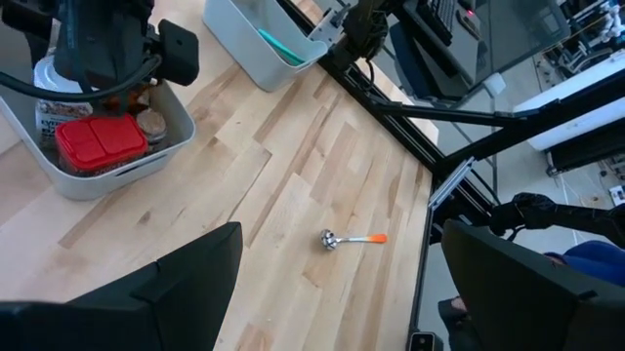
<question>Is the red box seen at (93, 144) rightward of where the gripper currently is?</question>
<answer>no</answer>
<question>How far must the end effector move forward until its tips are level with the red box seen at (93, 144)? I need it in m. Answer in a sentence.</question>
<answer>Counting only the direction the gripper points, the red box seen at (93, 144) is ahead of the jaw tips by 0.181 m.</answer>
